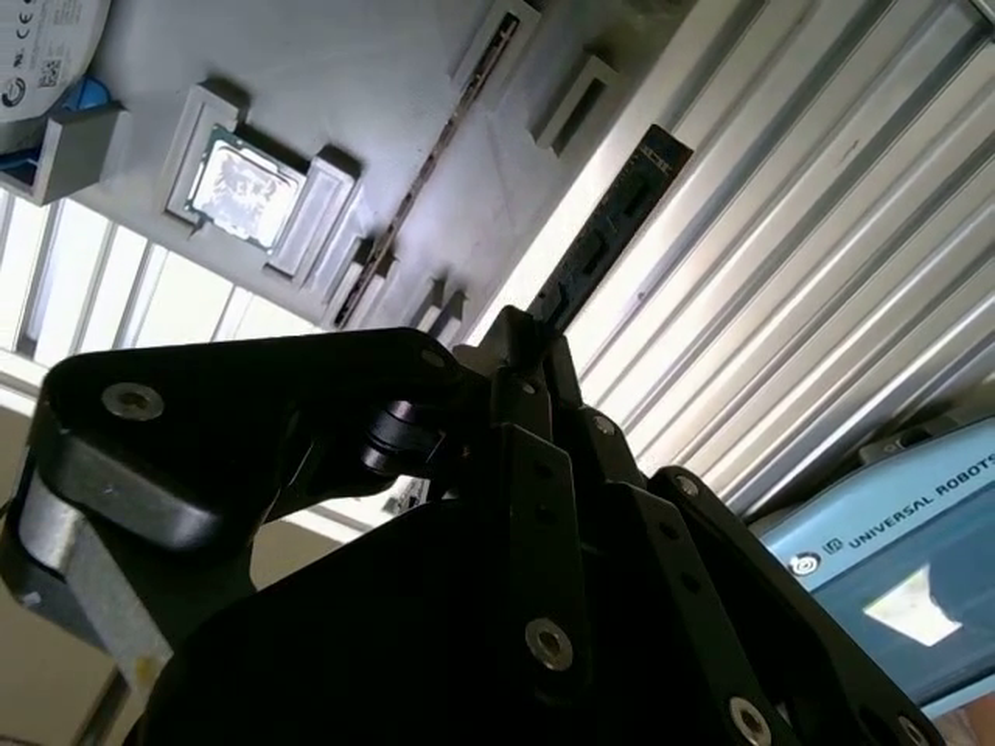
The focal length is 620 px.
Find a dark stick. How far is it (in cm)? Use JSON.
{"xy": [614, 226], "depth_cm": 13.5}
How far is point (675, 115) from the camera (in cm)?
24.2
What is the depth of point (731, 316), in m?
0.289
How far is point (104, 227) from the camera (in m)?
0.261
